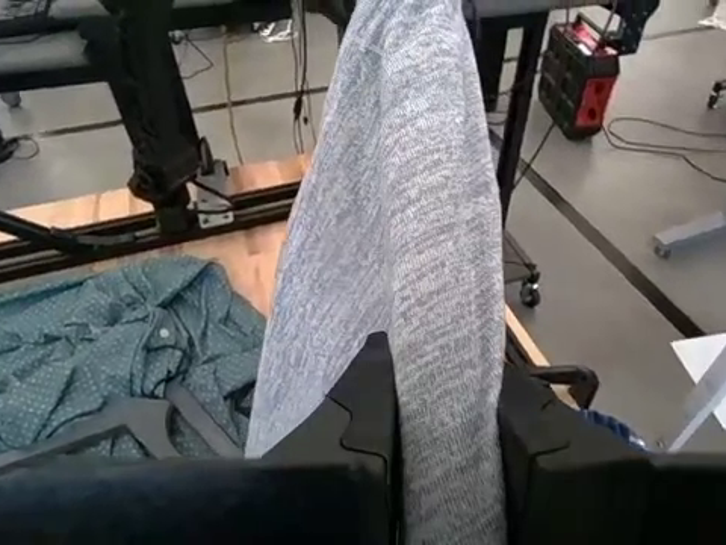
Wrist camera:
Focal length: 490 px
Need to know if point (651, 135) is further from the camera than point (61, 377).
Yes
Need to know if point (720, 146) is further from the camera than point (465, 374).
Yes
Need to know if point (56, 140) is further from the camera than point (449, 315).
Yes
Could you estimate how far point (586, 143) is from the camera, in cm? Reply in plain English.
Its depth is about 236cm.
